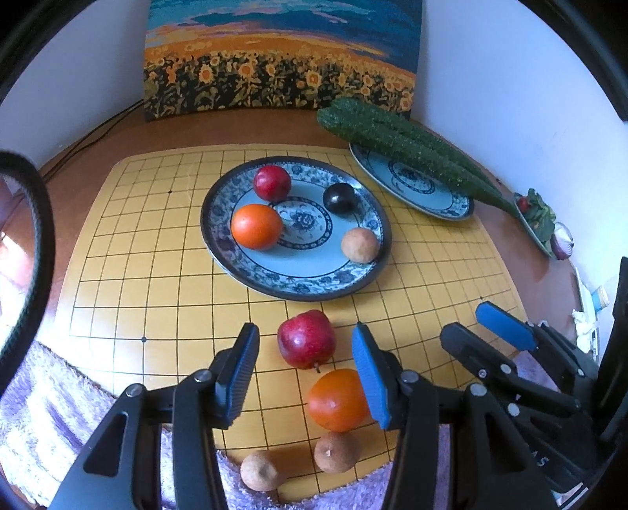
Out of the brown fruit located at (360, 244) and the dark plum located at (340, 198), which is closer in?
It looks like the brown fruit is nearer.

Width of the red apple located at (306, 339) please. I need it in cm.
My estimate is 3.1 centimetres.

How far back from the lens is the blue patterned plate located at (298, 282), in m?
About 0.157 metres from the camera.

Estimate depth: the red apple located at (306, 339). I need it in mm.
I'd say 115 millimetres.

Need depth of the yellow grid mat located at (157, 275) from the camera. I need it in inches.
That's 5.8 inches.

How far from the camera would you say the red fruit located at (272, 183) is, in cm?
17.3 centimetres or so.

